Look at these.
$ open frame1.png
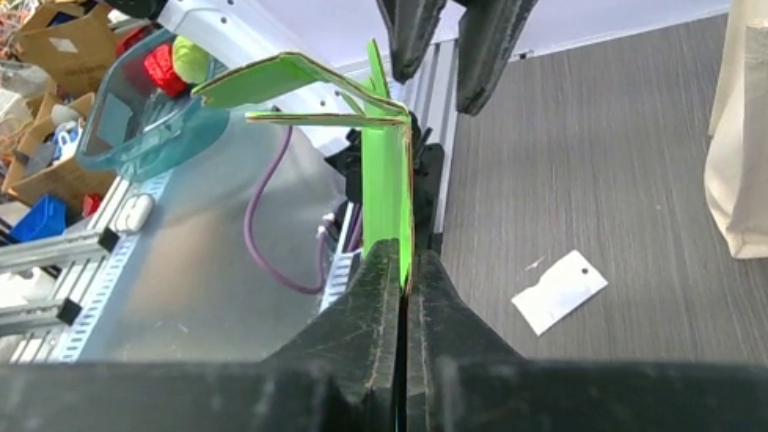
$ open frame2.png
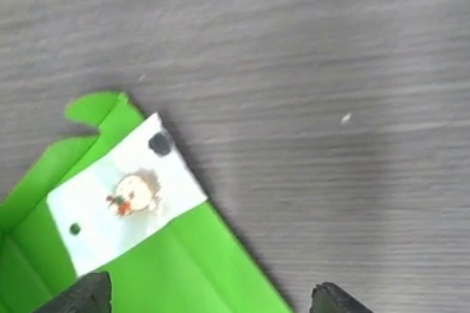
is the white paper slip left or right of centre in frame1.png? right
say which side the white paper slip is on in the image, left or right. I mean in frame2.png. left
